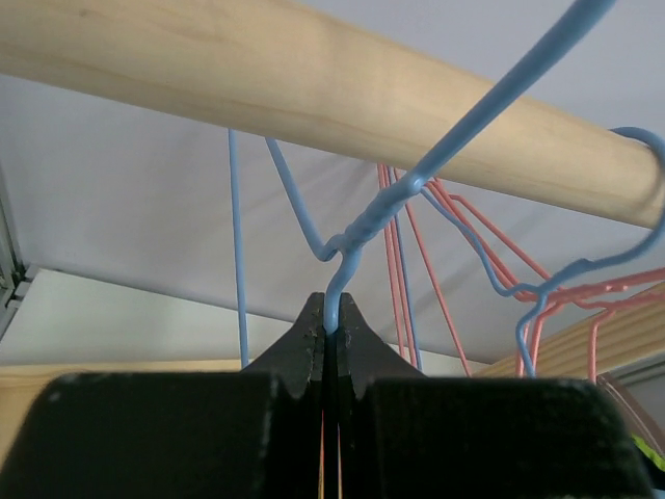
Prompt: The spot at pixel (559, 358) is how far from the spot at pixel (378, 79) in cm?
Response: 41.6 centimeters

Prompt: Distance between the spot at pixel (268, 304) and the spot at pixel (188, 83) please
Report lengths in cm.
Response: 61.1 centimeters

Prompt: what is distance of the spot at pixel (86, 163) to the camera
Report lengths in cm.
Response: 42.7 centimeters

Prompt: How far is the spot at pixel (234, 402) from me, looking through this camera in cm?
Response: 3.2 centimeters

